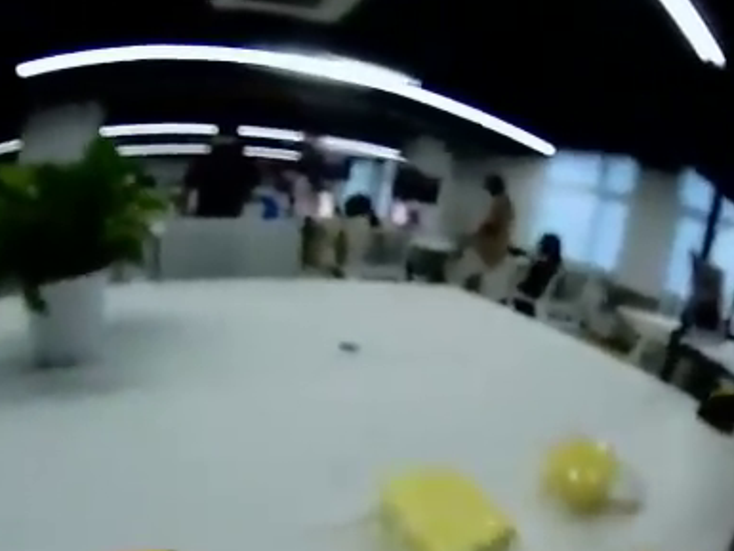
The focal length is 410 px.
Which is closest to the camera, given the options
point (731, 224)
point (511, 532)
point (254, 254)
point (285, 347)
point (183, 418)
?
point (511, 532)

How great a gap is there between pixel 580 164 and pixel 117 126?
598.8 cm

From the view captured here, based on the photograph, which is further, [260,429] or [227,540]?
[260,429]

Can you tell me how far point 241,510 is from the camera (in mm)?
264

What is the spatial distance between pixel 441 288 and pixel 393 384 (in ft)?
2.807

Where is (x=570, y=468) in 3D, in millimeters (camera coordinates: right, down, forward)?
(193, 174, 309)

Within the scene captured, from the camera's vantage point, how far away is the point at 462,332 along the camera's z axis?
0.847m

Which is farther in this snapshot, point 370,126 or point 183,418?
point 370,126

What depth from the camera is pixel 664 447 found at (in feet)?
1.411

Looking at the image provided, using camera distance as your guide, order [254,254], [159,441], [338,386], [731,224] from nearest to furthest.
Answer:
[159,441], [338,386], [254,254], [731,224]

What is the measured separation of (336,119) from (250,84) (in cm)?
144.1

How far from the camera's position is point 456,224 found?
613.8 cm

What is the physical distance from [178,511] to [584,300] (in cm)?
486.2

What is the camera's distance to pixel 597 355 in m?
0.847

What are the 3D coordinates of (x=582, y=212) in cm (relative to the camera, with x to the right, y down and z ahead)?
(262.6, -91.3, 447.1)

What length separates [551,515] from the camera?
0.940ft

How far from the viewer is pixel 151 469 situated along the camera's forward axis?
0.948ft

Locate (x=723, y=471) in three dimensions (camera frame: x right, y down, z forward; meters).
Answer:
(0.527, 0.253, 0.358)

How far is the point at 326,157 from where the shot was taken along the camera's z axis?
350.1 cm

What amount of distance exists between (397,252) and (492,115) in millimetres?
2857

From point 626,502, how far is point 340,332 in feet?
1.792

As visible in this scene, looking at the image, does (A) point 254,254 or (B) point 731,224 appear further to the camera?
(B) point 731,224

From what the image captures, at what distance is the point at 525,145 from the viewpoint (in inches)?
206.27
